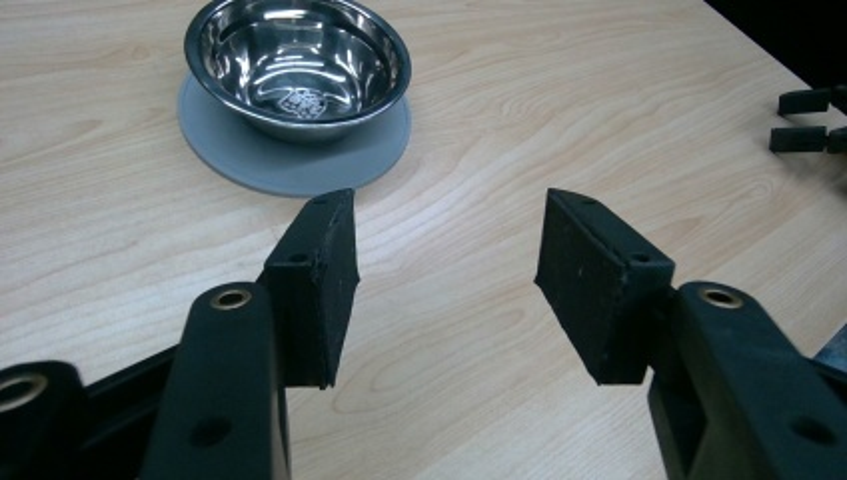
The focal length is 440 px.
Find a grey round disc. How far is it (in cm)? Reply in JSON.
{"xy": [278, 167], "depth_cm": 28.0}
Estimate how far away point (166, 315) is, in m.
0.22
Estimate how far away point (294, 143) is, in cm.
28.3
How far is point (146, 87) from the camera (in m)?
0.29
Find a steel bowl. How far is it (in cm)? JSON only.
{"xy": [300, 63], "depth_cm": 31.7}
